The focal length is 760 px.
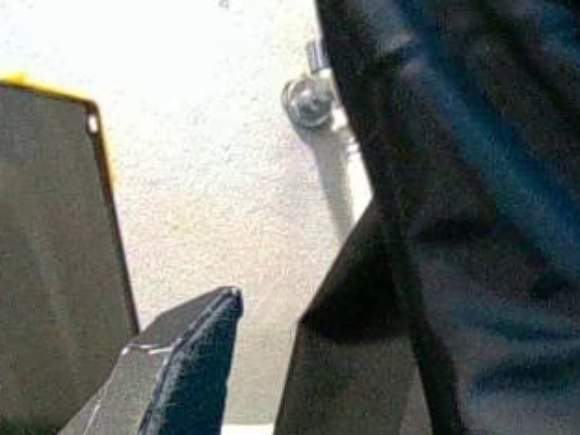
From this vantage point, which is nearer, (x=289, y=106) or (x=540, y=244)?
(x=540, y=244)

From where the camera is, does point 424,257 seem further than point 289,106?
No

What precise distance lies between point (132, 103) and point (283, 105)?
152mm

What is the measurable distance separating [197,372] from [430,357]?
0.043 meters

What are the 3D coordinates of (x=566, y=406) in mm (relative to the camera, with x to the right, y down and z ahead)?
(40, 27, 106)

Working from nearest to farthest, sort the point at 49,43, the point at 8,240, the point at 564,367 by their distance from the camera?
the point at 564,367
the point at 8,240
the point at 49,43

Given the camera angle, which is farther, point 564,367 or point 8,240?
point 8,240

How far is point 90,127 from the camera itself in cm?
45.1

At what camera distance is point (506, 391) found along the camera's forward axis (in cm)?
11.1

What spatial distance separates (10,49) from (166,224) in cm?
18.3

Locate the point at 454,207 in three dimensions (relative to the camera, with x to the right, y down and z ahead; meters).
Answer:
(0.025, -0.002, 0.115)

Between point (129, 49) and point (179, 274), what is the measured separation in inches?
7.61

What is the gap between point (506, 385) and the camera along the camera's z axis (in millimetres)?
112

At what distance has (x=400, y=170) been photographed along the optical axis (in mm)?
122

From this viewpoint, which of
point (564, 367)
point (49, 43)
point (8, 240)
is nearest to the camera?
point (564, 367)

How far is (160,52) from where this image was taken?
0.655m

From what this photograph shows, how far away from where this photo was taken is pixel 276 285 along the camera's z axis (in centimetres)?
72.8

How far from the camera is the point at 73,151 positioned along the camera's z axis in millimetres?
446

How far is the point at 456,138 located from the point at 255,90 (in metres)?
0.612

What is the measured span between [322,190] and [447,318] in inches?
25.30

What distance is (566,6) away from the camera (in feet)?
0.341

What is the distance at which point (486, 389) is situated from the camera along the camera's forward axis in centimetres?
11.3

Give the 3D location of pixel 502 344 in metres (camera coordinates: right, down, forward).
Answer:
(0.033, 0.019, 0.114)
